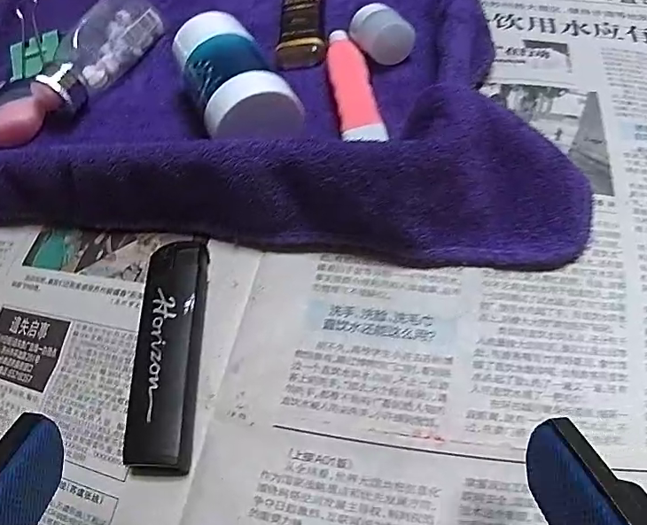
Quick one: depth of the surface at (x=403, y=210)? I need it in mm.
166 mm

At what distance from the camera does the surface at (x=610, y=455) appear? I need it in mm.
133 mm

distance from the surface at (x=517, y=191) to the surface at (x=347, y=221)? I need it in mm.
56 mm

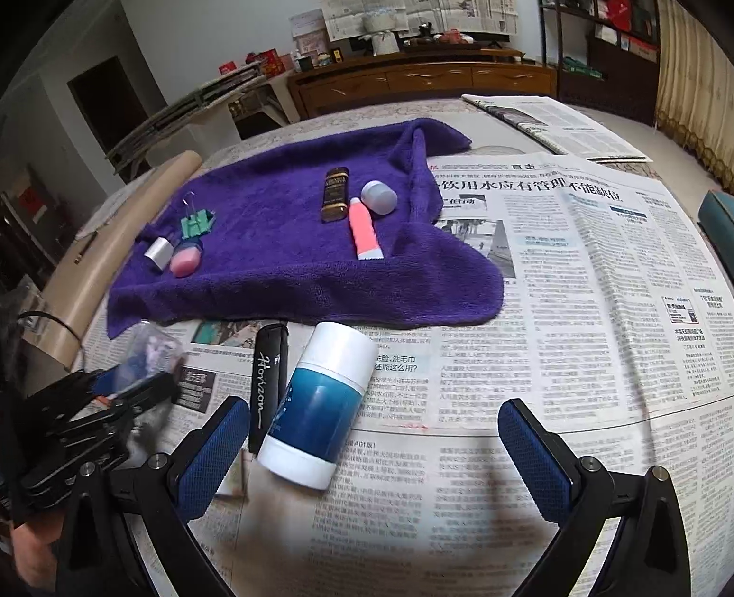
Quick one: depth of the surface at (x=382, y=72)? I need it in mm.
1500 mm

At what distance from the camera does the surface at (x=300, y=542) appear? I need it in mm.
105 mm

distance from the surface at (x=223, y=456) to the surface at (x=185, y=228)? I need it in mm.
298 mm

